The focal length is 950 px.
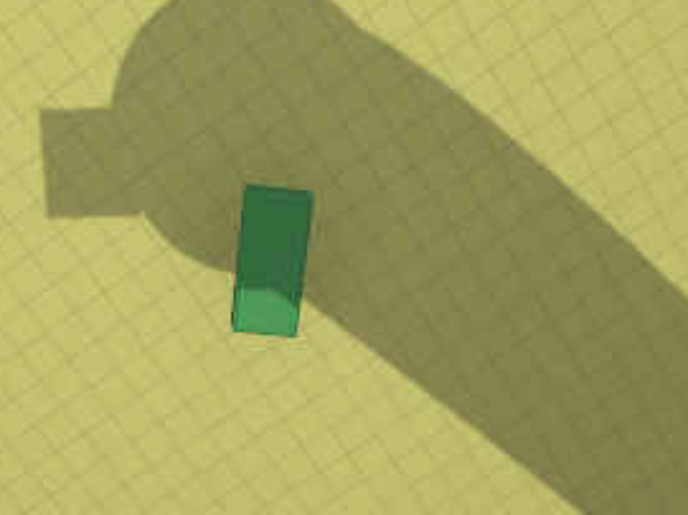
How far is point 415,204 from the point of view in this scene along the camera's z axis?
41.8 centimetres

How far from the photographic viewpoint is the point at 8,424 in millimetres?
408

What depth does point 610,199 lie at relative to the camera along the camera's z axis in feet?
1.41

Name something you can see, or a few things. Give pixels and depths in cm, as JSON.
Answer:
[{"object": "block", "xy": [270, 260], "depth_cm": 38.4}]

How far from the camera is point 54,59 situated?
0.39 metres
